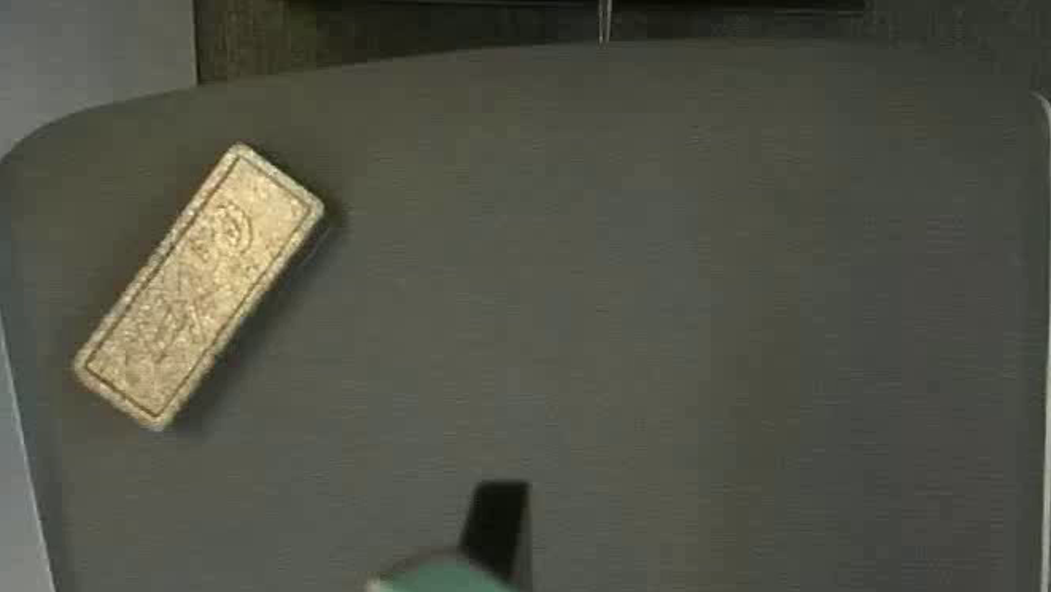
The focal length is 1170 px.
**Question:** Let me check the distance from the eraser at pixel x=201, y=287 to the seat at pixel x=701, y=387.
**Answer:** approx. 8.9 inches

**Question:** how long is the thing, the eraser
**Answer:** approx. 5.1 inches

**Question:** To grasp the eraser, what opening width is needed?
**Answer:** approx. 1.9 inches

